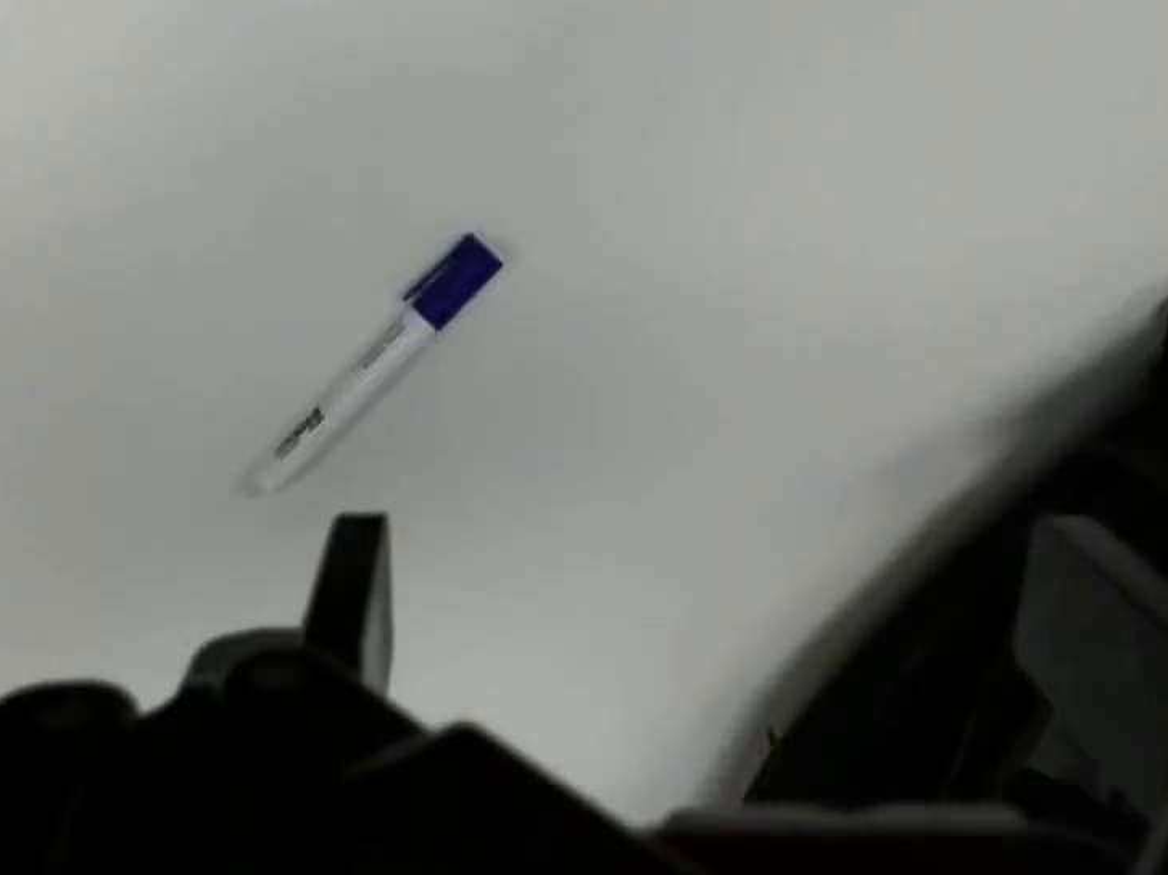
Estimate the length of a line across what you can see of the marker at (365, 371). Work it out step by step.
Actual span ≈ 13.8 cm
Edges: (254, 489), (485, 246)
Apparent span = √((485 − 254)² + (489 − 246)²) = 335 px
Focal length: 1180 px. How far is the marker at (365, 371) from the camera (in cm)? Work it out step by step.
Depth = focal length × actual span ÷ apparent span = 1180 × 13.8 ÷ 335 = 48.6 cm
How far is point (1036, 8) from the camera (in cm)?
49.7
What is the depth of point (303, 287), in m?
0.47
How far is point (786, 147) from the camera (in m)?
0.49
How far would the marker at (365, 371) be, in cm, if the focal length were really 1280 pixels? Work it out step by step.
Depth = focal length × actual span ÷ apparent span = 1280 × 13.8 ÷ 335 = 52.7 cm
